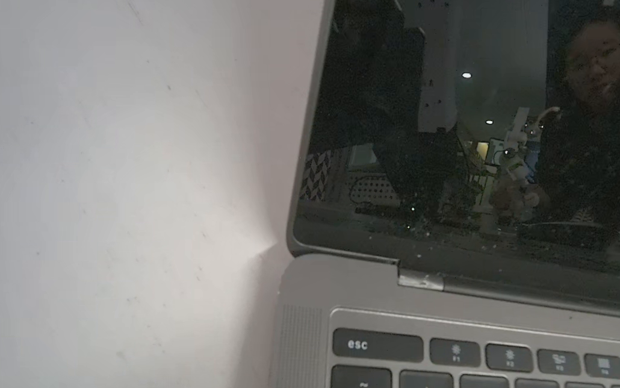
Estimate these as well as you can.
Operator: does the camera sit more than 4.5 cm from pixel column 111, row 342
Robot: Yes.
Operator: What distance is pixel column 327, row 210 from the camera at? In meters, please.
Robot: 0.126 m or so.
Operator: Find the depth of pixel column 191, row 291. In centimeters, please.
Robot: Around 11.2 cm.
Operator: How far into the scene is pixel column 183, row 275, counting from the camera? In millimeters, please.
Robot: I'd estimate 113 mm.
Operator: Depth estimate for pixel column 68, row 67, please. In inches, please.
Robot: That's 5.1 in.
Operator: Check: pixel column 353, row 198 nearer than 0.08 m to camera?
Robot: No.
